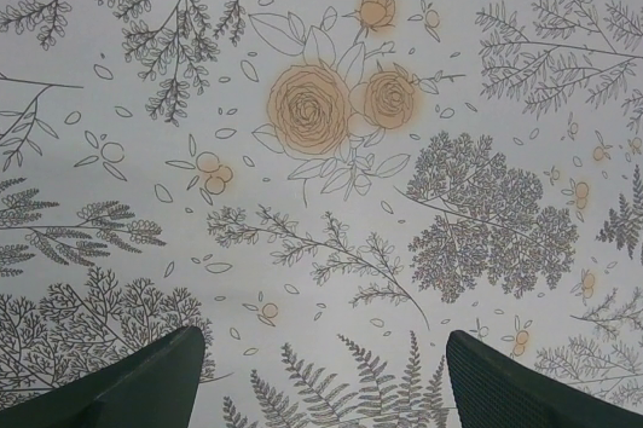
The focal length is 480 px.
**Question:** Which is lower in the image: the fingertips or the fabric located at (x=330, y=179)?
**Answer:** the fingertips

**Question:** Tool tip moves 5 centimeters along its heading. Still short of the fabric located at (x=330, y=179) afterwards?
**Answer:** yes

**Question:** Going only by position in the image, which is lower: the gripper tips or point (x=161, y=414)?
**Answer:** point (x=161, y=414)

